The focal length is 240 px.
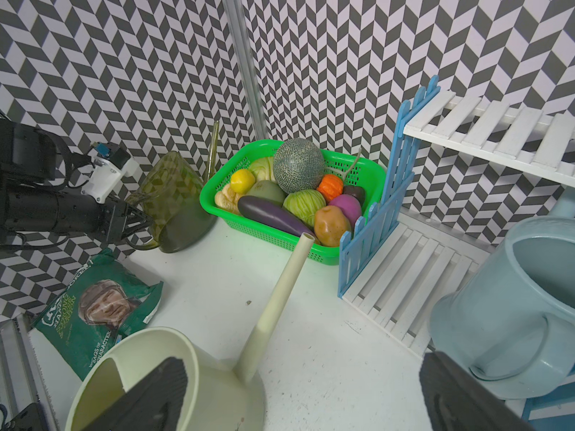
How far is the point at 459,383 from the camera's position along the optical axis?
72 mm

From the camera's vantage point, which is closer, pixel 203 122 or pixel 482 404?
pixel 482 404

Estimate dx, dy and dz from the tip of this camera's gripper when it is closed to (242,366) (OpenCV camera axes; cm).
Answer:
(-5.9, 12.7, 20.8)

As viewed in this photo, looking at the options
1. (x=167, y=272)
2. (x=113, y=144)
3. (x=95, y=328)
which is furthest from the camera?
(x=167, y=272)

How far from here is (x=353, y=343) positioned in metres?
0.400

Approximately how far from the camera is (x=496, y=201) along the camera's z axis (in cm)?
43.1

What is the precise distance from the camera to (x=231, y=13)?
21.84 inches

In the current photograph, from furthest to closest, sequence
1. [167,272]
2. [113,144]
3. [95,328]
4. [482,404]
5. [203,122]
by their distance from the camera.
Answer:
[203,122] → [167,272] → [113,144] → [95,328] → [482,404]

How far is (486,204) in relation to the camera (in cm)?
44.3

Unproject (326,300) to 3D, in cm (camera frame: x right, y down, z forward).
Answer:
(7.2, 14.8, 44.8)

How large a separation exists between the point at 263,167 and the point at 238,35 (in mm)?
302

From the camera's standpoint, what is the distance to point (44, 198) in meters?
0.302

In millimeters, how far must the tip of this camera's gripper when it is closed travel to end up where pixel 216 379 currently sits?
179

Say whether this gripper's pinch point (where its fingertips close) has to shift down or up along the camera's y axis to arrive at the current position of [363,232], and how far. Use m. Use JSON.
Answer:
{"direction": "up", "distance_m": 0.029}

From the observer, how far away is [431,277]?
1.468 ft

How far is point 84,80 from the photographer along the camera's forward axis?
0.420 meters

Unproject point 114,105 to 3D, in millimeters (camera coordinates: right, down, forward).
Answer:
(-346, -203, 468)

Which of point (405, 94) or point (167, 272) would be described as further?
point (167, 272)

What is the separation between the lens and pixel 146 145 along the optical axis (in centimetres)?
54.5

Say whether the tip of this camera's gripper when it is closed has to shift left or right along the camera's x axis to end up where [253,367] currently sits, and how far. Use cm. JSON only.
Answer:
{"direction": "left", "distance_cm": 4.4}

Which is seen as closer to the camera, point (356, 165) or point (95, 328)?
point (95, 328)

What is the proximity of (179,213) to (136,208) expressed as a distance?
8.0cm

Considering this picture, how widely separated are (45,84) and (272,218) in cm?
43.5

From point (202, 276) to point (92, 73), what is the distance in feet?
1.335

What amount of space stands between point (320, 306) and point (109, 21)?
60.0 cm

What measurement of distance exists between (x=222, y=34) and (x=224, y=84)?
0.328ft

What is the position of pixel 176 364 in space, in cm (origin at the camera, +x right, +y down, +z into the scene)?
(-3.9, 4.9, 8.2)
